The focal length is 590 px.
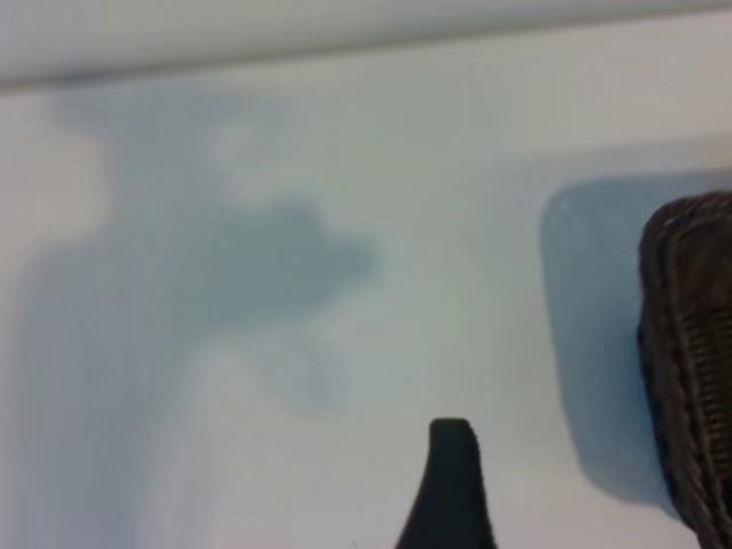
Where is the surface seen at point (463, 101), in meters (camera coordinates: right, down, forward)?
(0.061, -0.107, 0.402)

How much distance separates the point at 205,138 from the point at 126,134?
52 millimetres

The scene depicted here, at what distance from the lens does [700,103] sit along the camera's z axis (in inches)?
16.03

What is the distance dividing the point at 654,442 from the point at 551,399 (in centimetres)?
6.5

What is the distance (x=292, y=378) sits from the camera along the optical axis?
0.344 m

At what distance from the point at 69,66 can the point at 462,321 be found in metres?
0.316

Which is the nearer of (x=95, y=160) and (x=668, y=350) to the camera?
(x=668, y=350)

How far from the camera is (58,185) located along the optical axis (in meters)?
0.381

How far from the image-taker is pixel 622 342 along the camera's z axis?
0.358 metres

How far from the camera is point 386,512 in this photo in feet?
1.078

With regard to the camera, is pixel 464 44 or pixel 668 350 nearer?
pixel 668 350

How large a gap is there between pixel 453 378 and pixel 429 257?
0.074m

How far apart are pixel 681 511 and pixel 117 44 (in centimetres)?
44.8

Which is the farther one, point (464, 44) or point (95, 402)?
point (464, 44)

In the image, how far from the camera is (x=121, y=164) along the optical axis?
38.6cm

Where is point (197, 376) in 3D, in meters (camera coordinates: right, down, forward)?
(-0.103, 0.069, 0.346)

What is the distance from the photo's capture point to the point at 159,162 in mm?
387

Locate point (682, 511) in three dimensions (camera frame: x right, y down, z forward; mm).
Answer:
(164, 134, 317)

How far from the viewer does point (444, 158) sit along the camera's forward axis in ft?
1.278

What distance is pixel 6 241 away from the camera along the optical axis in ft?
1.218

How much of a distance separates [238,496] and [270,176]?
19.4 cm
